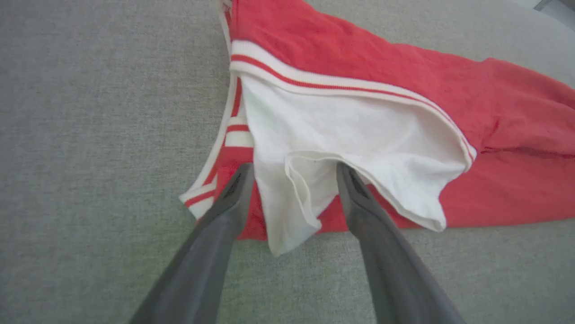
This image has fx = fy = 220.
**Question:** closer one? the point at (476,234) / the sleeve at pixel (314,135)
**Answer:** the sleeve at pixel (314,135)

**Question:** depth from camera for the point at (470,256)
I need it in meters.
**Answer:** around 0.139 meters

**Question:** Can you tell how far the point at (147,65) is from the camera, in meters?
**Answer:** around 0.137 meters

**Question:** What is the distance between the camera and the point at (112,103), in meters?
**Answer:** around 0.123 meters

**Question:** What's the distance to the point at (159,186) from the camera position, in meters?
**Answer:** around 0.113 meters

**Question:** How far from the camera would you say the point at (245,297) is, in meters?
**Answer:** around 0.106 meters

